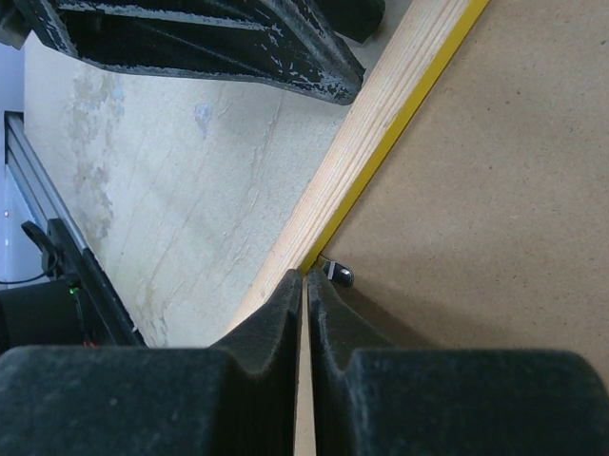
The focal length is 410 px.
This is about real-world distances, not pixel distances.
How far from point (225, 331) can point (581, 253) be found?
0.175 m

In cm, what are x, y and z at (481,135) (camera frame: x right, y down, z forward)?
(4.6, -2.4, 10.8)

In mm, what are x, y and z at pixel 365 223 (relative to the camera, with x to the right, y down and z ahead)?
(20, -1, 137)

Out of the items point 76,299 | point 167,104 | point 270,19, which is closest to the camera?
point 270,19

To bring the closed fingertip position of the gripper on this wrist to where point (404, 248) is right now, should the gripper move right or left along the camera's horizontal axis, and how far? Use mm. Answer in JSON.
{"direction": "right", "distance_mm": 31}

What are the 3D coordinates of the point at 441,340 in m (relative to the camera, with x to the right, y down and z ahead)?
(0.041, 0.034, 0.123)

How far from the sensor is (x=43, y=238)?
38.3 centimetres

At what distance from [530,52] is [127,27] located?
10.6cm

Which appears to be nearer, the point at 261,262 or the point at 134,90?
the point at 261,262

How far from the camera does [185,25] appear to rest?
113 mm

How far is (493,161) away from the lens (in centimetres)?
10.6

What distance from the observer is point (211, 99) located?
0.683ft

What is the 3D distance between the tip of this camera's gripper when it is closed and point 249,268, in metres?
0.059

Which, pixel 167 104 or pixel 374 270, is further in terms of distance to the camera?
pixel 167 104

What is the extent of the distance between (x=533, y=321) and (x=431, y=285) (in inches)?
1.13

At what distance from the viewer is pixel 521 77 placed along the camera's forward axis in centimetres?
10.0

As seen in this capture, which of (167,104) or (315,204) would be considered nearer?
(315,204)

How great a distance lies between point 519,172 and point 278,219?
0.104 metres

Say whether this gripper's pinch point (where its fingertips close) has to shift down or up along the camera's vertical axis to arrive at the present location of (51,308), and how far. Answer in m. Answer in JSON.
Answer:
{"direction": "down", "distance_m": 0.047}

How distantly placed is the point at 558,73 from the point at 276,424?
9.6 centimetres

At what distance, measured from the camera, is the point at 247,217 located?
198mm

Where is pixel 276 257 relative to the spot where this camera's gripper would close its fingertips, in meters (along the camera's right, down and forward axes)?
(-0.011, -0.006, 0.008)

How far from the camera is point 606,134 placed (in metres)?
0.089

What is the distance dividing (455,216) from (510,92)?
34mm

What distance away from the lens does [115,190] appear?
0.310 m

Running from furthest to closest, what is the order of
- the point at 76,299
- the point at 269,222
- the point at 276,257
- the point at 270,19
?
the point at 76,299 > the point at 269,222 > the point at 276,257 > the point at 270,19

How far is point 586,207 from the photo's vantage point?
0.093 meters
